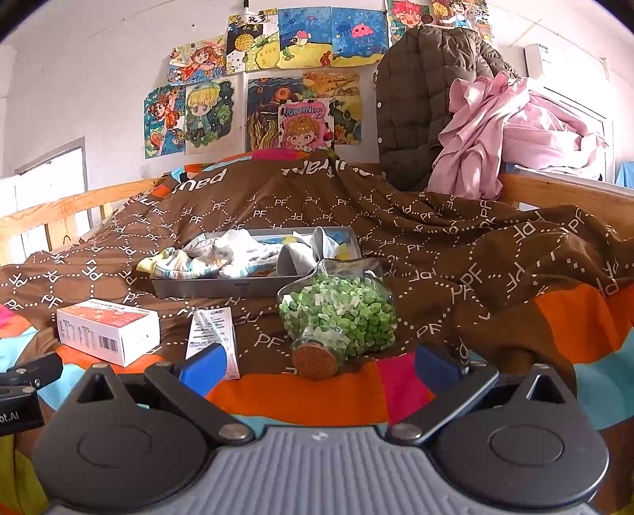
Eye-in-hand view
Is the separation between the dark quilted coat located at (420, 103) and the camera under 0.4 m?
no
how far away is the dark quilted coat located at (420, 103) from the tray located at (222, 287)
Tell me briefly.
Around 0.807 m.
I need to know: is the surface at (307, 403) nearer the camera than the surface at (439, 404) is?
no
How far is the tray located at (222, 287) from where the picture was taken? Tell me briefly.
0.435 m.
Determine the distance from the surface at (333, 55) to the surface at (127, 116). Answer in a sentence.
They're about 1.105 m apart.
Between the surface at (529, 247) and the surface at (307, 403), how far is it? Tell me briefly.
Close to 0.291 m.
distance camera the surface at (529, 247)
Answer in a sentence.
It's roughly 0.274 m from the lens.
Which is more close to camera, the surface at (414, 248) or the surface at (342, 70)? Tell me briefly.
Going with the surface at (414, 248).
